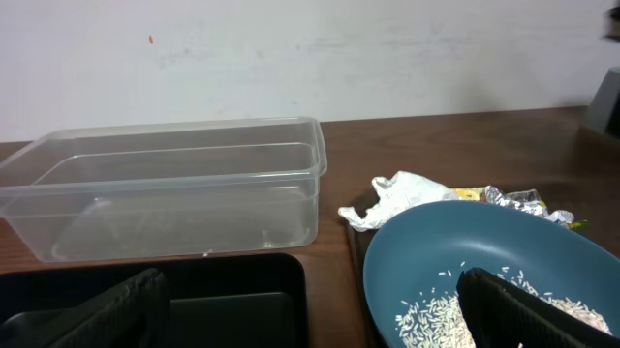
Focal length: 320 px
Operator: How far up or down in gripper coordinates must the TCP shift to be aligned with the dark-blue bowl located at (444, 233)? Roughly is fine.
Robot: Down: 5 in.
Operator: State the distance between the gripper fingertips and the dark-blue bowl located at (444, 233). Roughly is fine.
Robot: 10 in.
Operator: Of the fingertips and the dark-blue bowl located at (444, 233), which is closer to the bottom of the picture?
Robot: The fingertips.
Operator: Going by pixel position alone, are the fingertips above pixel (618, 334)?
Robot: Yes.
